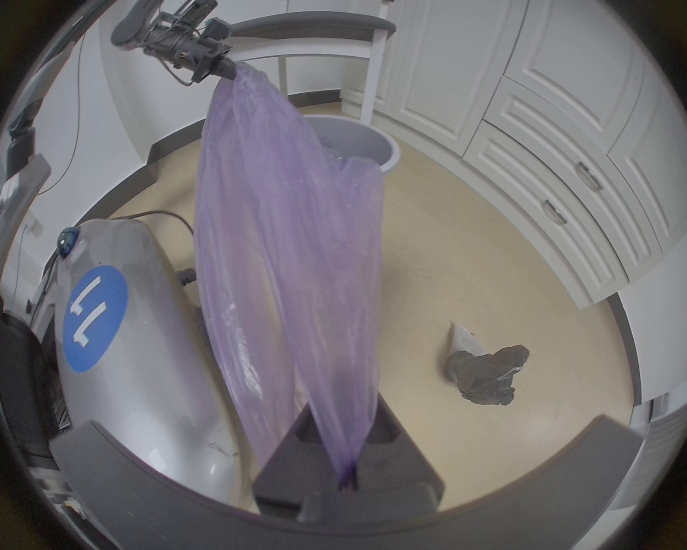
The 3D distance between the surface at (438, 399) and the surface at (409, 109) comes to 40.1 in.
For the surface at (427, 345) versus the surface at (463, 230), closer to the camera is the surface at (427, 345).
The scene depth at the surface at (438, 399) is 11.3 in.
